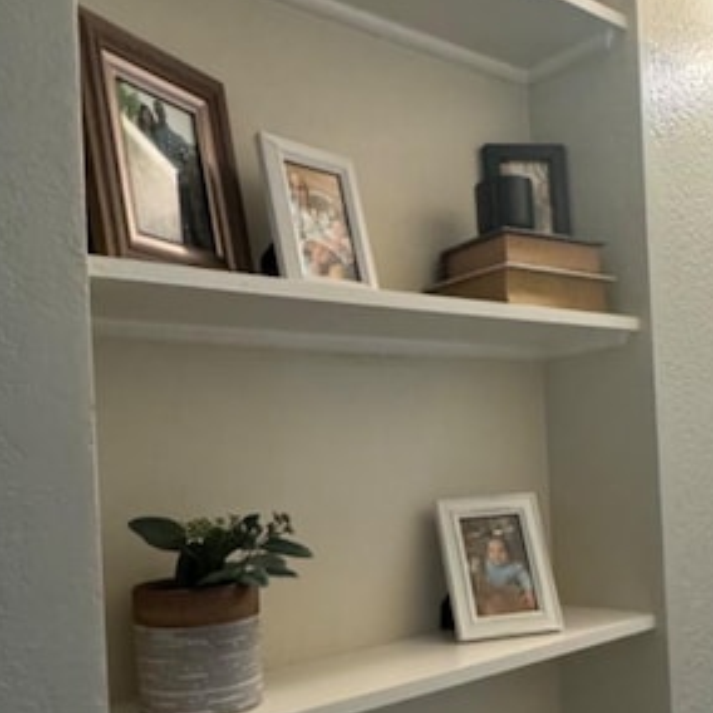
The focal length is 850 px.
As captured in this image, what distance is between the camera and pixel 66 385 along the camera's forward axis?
71cm

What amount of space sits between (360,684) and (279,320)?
0.43 meters

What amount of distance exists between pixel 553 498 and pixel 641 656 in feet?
0.94

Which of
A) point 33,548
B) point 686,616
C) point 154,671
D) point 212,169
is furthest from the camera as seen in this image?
point 686,616

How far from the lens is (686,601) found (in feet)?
4.10

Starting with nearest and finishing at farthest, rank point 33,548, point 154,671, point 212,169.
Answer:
point 33,548 < point 154,671 < point 212,169

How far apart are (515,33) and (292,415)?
690 millimetres

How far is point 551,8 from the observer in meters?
1.28

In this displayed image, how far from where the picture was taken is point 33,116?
73 centimetres

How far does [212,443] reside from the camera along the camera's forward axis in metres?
1.06

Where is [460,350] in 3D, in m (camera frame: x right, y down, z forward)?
(0.16, 0.00, 1.29)

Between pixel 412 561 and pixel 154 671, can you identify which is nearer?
pixel 154 671

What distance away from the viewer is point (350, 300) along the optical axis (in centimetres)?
95

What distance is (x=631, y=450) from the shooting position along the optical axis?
1.28 meters

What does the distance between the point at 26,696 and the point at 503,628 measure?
0.69 meters

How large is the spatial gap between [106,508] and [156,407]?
132mm

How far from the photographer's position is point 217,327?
103 cm

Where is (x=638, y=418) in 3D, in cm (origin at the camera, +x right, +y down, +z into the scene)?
(43, 10, 127)

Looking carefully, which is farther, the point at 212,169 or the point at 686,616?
the point at 686,616

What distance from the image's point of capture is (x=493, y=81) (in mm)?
1451

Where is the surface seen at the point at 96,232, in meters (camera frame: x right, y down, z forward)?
(-0.26, -0.12, 0.90)

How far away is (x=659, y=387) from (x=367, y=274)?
0.49 m

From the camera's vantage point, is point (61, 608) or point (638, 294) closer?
point (61, 608)
